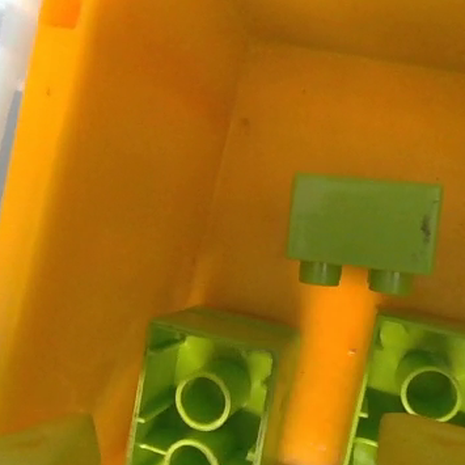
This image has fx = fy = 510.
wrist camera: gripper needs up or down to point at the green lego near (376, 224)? Up
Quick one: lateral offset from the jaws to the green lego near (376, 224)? 3.0 cm to the right
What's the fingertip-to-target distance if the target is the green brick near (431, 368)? 4.8 cm
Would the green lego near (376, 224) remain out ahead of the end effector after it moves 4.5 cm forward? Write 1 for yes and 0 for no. 0
